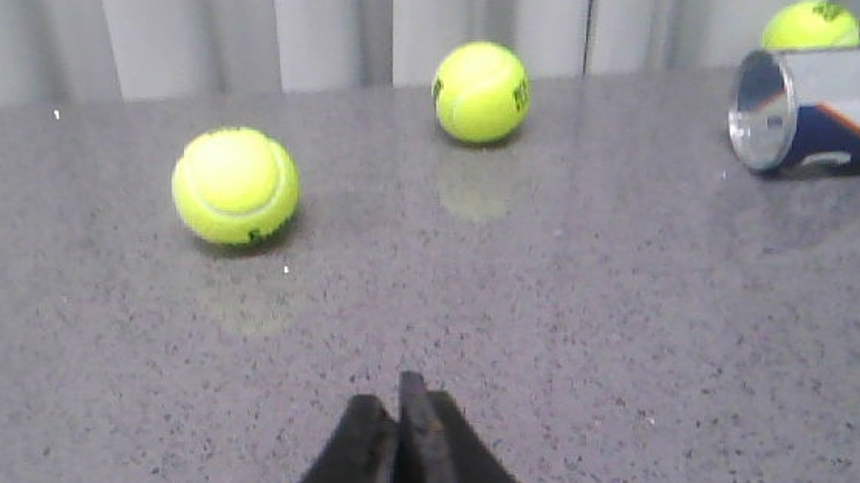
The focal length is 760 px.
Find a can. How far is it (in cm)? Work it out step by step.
Position in the image: (808, 107)
Opposite edges: (807, 52), (811, 163)
Apparent size = √((811 - 807)² + (163 - 52)²) = 111 px
True size ≈ 6.4 cm
Distance from the camera = focal length × true size / apparent size = 760 × 6.4 / 111 = 43.8 cm
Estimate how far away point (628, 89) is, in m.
0.610
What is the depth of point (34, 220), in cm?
47.2
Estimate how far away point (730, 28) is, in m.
0.642
